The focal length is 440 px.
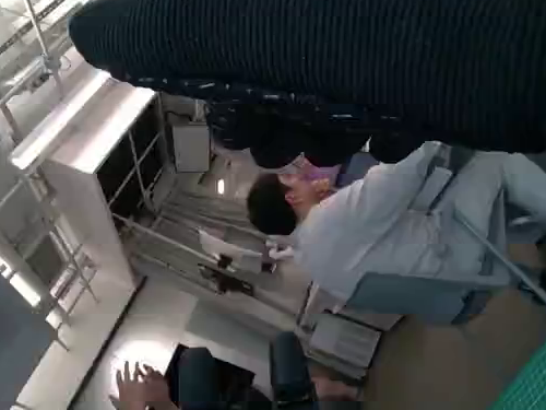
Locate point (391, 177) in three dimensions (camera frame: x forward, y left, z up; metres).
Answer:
(1.236, -0.334, 0.077)

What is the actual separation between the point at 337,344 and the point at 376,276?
2.672 m

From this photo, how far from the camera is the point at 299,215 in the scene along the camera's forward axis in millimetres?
1485

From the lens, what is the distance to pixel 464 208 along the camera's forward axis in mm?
1332

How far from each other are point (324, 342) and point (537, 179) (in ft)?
8.909

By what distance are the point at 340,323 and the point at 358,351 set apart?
0.277m

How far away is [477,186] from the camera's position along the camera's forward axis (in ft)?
4.482

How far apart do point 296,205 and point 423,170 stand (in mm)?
430

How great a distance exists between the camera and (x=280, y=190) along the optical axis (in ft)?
4.855

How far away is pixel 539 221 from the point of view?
1.359 metres

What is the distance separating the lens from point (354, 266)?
1280mm

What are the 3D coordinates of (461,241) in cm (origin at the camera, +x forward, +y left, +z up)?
(129.4, -55.8, -10.7)

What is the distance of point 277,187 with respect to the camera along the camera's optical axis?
1.485 metres

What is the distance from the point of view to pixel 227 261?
11.290 ft

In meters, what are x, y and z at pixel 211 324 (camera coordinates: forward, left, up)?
(4.326, 0.607, -1.174)

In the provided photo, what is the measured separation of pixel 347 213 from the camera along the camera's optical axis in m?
1.279
